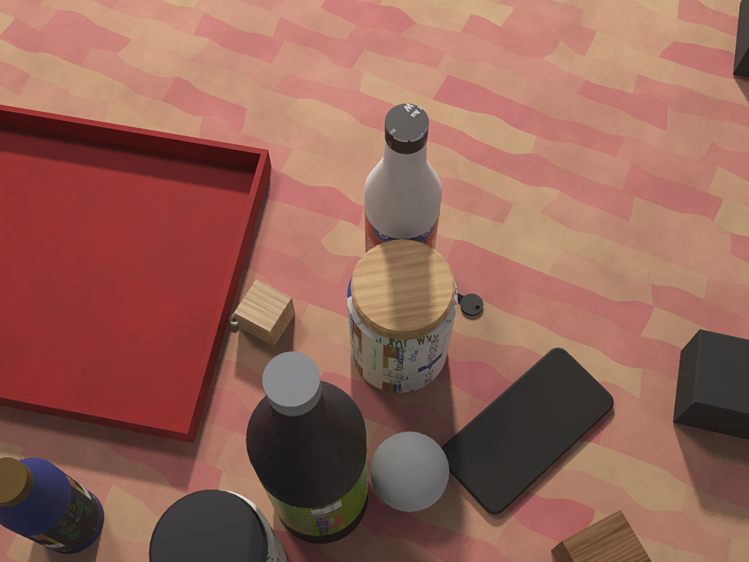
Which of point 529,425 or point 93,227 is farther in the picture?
point 93,227

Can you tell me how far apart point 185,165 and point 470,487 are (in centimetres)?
39.9

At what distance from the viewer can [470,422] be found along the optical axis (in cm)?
77.7

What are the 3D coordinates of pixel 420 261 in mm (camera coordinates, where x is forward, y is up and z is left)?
(696, 14, -34)

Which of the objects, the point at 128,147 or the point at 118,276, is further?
the point at 128,147

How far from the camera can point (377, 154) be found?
2.928 ft

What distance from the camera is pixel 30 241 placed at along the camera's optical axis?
0.851 meters

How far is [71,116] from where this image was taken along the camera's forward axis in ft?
2.872

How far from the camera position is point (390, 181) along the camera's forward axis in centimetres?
68.0

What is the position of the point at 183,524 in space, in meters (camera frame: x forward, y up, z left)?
(0.619, -0.161, 0.127)

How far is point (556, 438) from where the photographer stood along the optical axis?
0.770 m

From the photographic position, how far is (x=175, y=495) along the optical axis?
75.9cm

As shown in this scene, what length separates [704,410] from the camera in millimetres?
741

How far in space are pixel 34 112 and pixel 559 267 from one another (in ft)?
1.670

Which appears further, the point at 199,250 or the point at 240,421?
the point at 199,250

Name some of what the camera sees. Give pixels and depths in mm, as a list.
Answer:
- bottle [403,184]: 677 mm
- key [470,304]: 825 mm

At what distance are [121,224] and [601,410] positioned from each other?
458mm

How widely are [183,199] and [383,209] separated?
25.1cm
